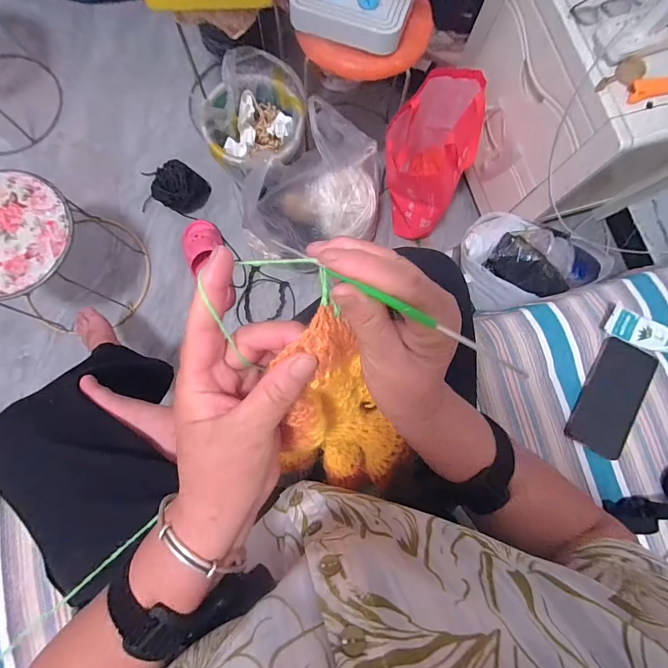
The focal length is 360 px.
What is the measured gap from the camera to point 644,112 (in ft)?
2.20

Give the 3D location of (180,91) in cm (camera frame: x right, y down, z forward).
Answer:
(-52.7, -83.2, 122.5)

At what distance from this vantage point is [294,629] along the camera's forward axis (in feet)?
0.61

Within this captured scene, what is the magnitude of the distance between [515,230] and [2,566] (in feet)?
3.67

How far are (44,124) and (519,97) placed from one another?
4.798 ft

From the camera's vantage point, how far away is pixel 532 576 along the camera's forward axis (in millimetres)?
193

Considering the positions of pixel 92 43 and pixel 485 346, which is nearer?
pixel 485 346

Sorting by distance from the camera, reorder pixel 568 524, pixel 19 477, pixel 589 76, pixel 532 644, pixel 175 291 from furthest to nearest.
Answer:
1. pixel 175 291
2. pixel 589 76
3. pixel 19 477
4. pixel 568 524
5. pixel 532 644

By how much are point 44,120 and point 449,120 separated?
4.316 feet

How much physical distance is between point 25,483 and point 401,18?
3.248 feet

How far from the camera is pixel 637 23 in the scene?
67.0cm

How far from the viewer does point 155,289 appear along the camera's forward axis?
41.28 inches

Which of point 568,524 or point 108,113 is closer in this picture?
point 568,524

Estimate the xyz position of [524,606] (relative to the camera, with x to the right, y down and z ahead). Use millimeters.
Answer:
(97, 138, 181)

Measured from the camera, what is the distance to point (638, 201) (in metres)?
1.09

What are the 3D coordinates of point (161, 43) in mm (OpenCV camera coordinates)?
(-620, -1046, 1287)

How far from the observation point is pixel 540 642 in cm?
16.0

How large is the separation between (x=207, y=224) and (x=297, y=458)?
894 mm

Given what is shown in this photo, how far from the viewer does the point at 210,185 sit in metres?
1.14

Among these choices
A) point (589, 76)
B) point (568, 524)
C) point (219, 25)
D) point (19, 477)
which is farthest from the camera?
point (219, 25)

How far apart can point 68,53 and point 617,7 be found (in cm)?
164.9

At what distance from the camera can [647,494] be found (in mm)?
511

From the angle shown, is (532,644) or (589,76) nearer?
(532,644)
